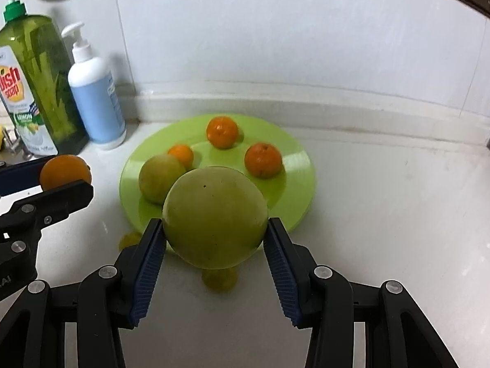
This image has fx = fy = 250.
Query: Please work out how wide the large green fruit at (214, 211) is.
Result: Close to 0.05 m.
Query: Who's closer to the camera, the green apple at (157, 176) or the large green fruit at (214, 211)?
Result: The large green fruit is nearer the lens.
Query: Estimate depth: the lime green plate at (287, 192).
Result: It's roughly 0.26 m from the lens.
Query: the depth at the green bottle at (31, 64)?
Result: Roughly 0.24 m.
